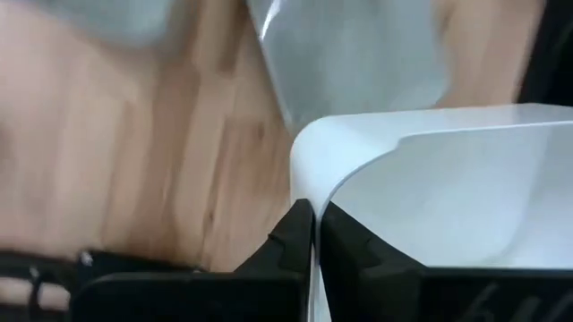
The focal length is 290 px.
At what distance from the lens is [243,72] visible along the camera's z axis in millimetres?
313

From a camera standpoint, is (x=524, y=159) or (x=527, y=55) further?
(x=527, y=55)

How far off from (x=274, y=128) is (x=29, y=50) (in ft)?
0.822

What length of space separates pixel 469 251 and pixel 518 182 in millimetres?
45

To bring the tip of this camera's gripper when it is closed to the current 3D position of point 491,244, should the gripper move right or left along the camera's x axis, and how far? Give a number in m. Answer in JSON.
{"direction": "right", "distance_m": 0.101}

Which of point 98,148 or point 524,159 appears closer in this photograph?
point 524,159

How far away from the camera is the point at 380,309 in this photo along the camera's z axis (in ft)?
0.165

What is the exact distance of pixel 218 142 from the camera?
1.033ft

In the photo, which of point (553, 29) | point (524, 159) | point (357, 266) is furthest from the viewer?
point (553, 29)

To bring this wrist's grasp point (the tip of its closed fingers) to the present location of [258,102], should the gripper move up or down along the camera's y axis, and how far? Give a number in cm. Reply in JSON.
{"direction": "up", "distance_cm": 8.6}

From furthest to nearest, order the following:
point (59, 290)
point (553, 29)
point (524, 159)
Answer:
point (553, 29) > point (59, 290) > point (524, 159)

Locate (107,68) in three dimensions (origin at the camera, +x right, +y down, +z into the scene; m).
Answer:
(-0.183, -0.096, 0.291)

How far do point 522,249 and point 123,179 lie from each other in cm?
33.7

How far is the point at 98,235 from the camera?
30.3cm

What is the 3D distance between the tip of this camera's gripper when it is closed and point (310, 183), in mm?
12

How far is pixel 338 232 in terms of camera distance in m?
0.077

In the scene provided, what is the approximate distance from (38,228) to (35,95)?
0.134m

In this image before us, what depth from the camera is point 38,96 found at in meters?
0.283

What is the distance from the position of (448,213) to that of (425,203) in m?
0.015

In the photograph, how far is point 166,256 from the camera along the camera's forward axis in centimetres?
31.7

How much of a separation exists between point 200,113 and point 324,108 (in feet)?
0.438

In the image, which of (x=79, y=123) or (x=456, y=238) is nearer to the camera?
(x=456, y=238)

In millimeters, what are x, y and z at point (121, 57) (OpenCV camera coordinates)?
(-170, -108, 292)

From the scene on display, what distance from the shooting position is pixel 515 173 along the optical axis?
150 mm

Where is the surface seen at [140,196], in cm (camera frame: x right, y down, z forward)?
(-15.8, 3.5, 30.7)

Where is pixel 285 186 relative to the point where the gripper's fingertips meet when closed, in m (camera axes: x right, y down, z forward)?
(-0.014, 0.007, 0.221)

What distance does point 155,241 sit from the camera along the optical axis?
12.33 inches
